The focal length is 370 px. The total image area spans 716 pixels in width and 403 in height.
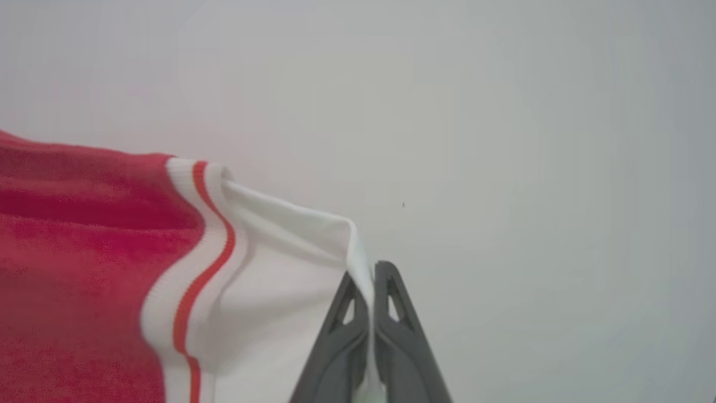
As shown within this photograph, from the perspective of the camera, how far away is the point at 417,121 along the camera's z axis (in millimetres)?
193

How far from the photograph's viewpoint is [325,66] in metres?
0.19

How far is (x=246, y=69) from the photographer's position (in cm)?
18.7

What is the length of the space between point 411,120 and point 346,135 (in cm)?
3.5

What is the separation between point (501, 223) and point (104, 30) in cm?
22.3

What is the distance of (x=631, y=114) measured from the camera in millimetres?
208

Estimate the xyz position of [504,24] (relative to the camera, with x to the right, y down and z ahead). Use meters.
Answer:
(0.079, -0.096, 0.201)

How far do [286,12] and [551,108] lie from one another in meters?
0.15

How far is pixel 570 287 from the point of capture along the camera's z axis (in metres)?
0.20

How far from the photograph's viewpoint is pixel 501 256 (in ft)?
0.63

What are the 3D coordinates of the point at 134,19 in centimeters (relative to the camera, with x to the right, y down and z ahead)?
(-11.1, -9.1, 18.5)

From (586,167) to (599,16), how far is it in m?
0.09

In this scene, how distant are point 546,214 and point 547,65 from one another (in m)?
0.08

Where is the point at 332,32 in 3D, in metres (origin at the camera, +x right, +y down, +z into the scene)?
(-0.013, -0.086, 0.192)

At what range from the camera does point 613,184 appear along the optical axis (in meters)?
0.21

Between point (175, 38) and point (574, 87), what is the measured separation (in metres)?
0.21

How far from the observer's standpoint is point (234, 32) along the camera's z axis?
0.19 m

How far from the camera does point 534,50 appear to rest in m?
0.20
